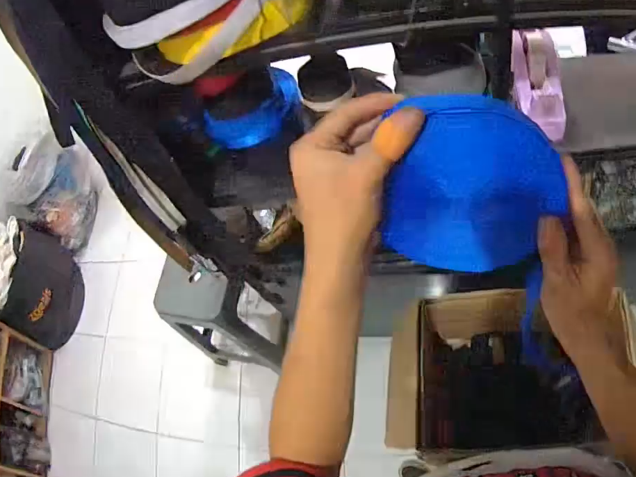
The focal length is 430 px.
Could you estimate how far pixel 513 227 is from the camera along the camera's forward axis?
27.4 centimetres

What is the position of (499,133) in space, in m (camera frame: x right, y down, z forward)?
(0.115, -0.067, 0.250)

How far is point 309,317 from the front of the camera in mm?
302

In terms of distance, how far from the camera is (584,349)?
284 mm

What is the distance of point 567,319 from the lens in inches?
10.86

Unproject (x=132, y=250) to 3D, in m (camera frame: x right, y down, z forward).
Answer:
(-1.008, 0.092, 2.141)

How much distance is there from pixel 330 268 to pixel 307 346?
68 mm

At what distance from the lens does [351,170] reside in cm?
26.0

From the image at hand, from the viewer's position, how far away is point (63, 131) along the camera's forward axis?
1.851ft

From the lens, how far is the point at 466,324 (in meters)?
0.834

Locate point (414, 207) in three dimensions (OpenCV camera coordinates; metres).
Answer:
(0.066, -0.021, 0.287)

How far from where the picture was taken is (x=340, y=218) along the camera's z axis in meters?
0.268

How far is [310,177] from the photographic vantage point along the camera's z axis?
279 millimetres
